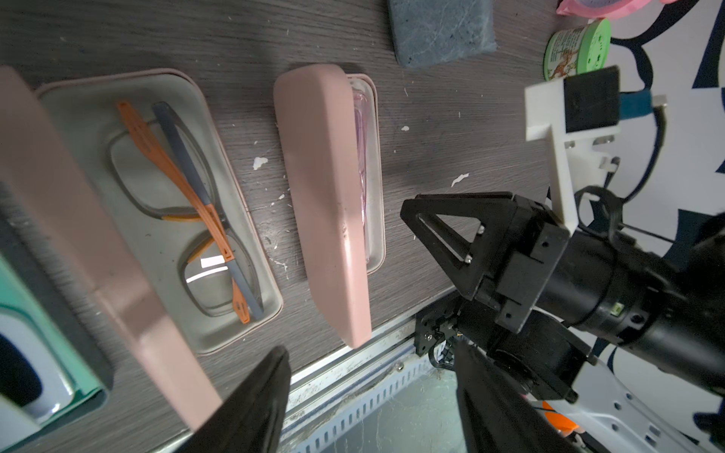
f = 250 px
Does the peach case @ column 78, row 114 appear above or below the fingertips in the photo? In the photo, the peach case @ column 78, row 114 is above the fingertips.
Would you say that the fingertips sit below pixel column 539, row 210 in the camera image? Yes.
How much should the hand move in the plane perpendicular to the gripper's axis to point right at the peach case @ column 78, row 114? Correction is 141 mm to the left and 75 mm up.
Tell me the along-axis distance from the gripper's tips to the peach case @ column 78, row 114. Still 69 mm.
